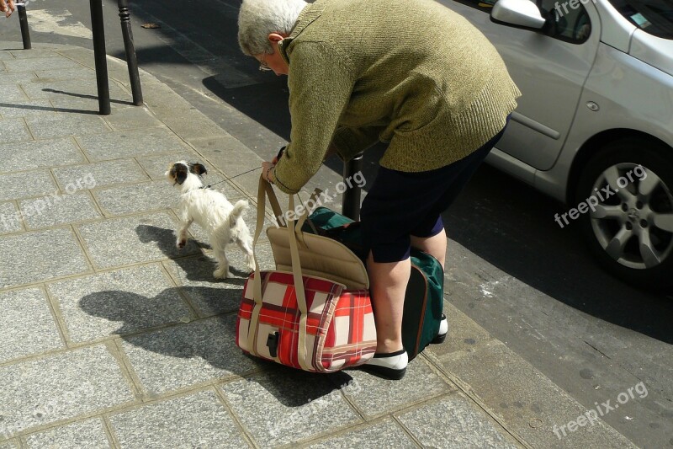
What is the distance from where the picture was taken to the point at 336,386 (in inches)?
127

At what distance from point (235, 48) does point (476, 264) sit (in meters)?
5.77

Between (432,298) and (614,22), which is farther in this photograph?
(614,22)

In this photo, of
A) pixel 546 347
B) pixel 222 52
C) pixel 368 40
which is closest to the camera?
pixel 368 40

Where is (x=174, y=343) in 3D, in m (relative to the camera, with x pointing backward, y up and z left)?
(-3.40, -0.55, 0.76)

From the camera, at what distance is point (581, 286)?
4516mm

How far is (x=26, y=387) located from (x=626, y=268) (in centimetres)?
343

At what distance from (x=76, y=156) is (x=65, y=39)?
4.38 metres

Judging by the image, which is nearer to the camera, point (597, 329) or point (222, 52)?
point (597, 329)

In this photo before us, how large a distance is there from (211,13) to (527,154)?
280 inches

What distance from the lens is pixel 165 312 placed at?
362cm

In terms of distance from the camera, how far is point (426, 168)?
2.88 metres

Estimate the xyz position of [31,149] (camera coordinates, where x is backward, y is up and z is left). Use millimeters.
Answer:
(-5465, 563, 2293)

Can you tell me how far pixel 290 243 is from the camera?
3055 mm

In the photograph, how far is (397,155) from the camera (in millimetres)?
2889

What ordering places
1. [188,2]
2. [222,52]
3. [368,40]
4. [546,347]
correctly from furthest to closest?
[188,2], [222,52], [546,347], [368,40]

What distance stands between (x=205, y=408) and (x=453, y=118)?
1538mm

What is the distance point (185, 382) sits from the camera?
3.14 m

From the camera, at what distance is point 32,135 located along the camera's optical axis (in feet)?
18.8

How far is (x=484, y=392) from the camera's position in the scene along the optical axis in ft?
10.8

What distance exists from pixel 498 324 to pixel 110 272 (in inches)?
85.4

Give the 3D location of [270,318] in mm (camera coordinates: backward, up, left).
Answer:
(-3141, -404, 285)

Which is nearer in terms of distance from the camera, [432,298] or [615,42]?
[432,298]
